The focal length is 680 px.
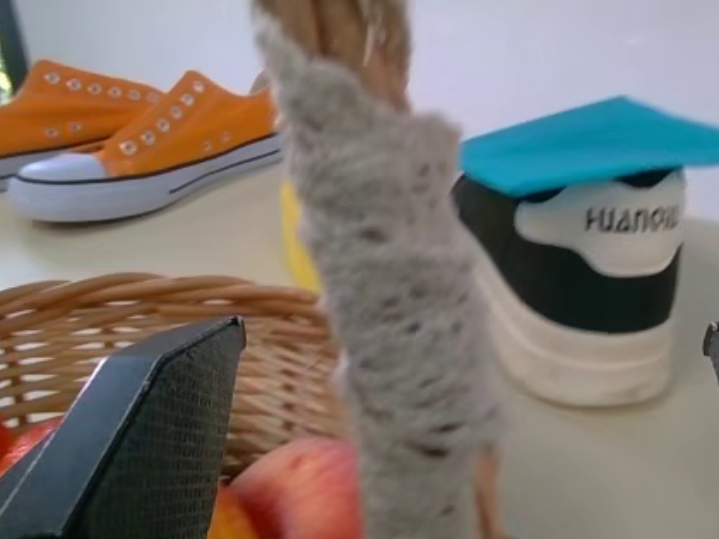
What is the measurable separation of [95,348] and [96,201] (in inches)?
12.11

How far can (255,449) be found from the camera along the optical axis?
239mm

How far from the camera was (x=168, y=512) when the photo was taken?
72 mm

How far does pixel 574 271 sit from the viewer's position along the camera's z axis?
291 millimetres

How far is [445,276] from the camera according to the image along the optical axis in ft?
0.253

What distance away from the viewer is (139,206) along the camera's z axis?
541mm

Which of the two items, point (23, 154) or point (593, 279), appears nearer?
point (593, 279)

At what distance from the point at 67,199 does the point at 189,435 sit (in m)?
0.477

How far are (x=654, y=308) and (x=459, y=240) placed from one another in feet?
0.836

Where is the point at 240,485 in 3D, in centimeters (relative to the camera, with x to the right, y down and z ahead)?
(-3.3, 6.0, 18.7)

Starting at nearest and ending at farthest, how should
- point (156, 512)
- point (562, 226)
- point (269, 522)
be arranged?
point (156, 512)
point (269, 522)
point (562, 226)

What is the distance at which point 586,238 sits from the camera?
0.287 m

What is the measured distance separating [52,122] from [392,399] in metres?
0.619

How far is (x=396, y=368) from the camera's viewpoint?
7.8 cm

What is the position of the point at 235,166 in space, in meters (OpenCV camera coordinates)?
(-0.112, -0.093, 0.632)

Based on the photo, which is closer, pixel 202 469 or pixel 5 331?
pixel 202 469

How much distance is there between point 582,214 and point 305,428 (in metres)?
0.151

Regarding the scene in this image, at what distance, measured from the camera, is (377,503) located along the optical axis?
8.3 cm

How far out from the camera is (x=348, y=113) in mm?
72

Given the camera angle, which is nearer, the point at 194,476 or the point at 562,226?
the point at 194,476

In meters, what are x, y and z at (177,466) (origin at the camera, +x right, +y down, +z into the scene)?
(-0.020, 0.022, 0.075)

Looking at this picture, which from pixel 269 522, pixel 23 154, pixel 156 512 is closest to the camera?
pixel 156 512

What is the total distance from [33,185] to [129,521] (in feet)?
1.668
